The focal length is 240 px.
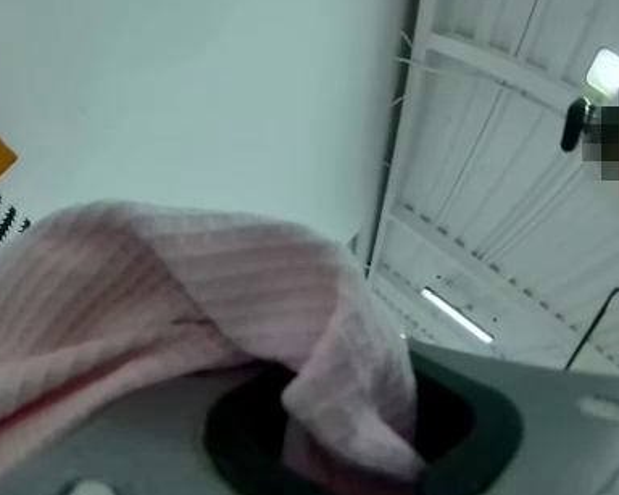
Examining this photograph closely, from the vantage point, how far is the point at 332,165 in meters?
1.716

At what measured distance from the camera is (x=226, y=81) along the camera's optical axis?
2.670 feet

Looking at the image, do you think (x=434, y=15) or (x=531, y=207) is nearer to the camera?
(x=434, y=15)

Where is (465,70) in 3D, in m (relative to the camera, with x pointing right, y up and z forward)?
(1.026, 1.190, 1.179)

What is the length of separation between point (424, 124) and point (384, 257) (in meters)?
2.836

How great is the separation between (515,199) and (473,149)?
1.854 feet

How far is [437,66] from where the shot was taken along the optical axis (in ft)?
4.283

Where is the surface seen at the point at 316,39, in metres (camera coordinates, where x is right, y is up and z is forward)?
(0.007, 0.972, 0.909)

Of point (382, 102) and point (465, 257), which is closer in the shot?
point (382, 102)

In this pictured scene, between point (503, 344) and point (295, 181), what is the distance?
418.7cm

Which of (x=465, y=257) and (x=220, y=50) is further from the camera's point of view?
(x=465, y=257)

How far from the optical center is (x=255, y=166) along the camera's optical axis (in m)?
1.224

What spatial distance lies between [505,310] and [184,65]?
3.888 metres

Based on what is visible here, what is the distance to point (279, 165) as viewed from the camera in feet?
4.424

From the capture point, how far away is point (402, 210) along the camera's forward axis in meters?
2.797

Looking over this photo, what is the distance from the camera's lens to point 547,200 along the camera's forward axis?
133.4cm

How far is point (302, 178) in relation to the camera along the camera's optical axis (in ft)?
5.154

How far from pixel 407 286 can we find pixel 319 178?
3.412 meters

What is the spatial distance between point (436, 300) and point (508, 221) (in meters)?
1.701

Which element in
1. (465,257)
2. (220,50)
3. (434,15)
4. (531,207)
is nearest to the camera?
(220,50)

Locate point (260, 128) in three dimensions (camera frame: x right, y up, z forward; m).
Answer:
(-0.247, 0.566, 1.083)

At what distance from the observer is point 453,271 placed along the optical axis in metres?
2.950

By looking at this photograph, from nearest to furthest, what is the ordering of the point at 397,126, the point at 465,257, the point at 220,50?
the point at 220,50, the point at 397,126, the point at 465,257
